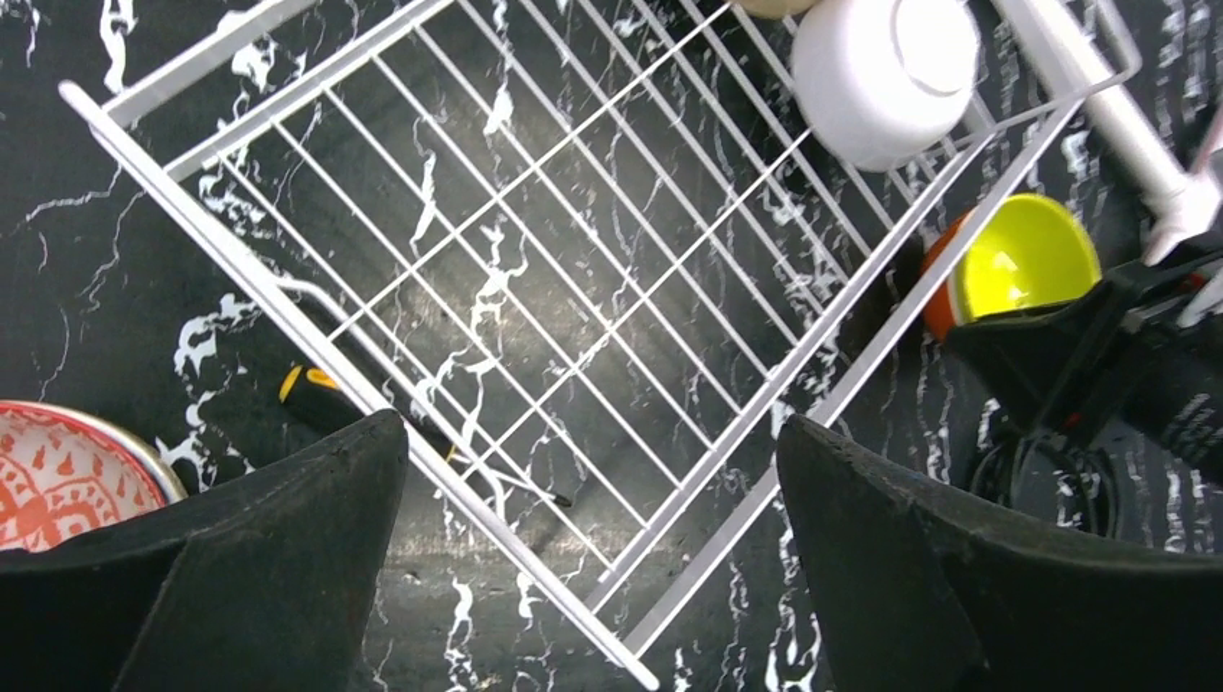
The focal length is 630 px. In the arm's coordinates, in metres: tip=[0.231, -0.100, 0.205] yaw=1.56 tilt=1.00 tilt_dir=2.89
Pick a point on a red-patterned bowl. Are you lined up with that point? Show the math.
Red-patterned bowl: pixel (78, 486)
Going straight down, the gripper lands at: (463, 413)
Gap right in the image ≈ -0.153 m
Gap up in the image ≈ -0.028 m
Image right, in the arm's axes = (cos(yaw), sin(yaw)) = (cos(1.56), sin(1.56)) = (0.011, 1.000)
Image up, in the arm's axes = (-sin(yaw), cos(yaw)) = (-1.000, 0.011)
Move = gap right × image right + gap up × image up = -0.153 × (0.011, 1.000) + (-0.028) × (-1.000, 0.011) = (0.026, -0.153) m
Goal = tip + move = (0.231, -0.100) + (0.026, -0.153) = (0.257, -0.253) m
Length of the move = √(0.026² + (-0.153)²) = 0.155 m
Lined up (within 0.02 m)? 0.155 ≥ 0.02, so no
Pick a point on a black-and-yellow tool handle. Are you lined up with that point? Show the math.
Black-and-yellow tool handle: pixel (316, 402)
Going straight down, the gripper lands at: (463, 413)
Gap right in the image ≈ -0.070 m
Gap up in the image ≈ 0.005 m
Image right, in the arm's axes = (cos(yaw), sin(yaw)) = (cos(1.56), sin(1.56)) = (0.011, 1.000)
Image up, in the arm's axes = (-sin(yaw), cos(yaw)) = (-1.000, 0.011)
Move = gap right × image right + gap up × image up = -0.070 × (0.011, 1.000) + 0.005 × (-1.000, 0.011) = (-0.006, -0.070) m
Goal = tip + move = (0.231, -0.100) + (-0.006, -0.070) = (0.225, -0.170) m
Length of the move = √((-0.006)² + (-0.070)²) = 0.070 m
Lined up (within 0.02 m)? 0.070 ≥ 0.02, so no
